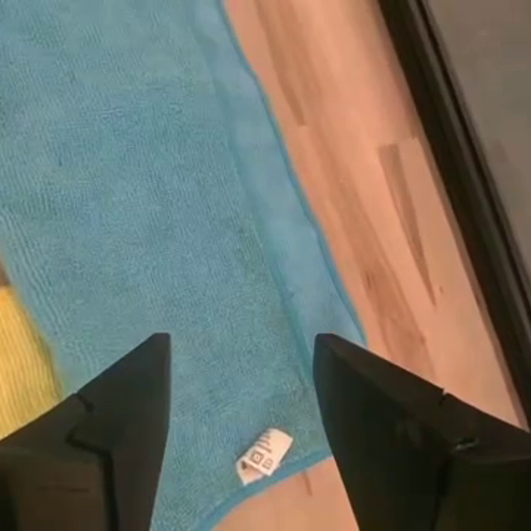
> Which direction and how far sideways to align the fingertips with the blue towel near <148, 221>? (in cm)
Left by 3.5 centimeters
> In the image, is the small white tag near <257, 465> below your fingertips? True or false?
True
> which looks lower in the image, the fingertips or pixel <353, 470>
Pixel <353, 470>
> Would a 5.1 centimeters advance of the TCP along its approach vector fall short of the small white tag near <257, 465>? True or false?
True
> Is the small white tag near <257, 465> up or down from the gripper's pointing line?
Down
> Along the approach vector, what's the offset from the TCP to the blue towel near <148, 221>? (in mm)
122 millimeters
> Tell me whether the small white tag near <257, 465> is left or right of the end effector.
Right
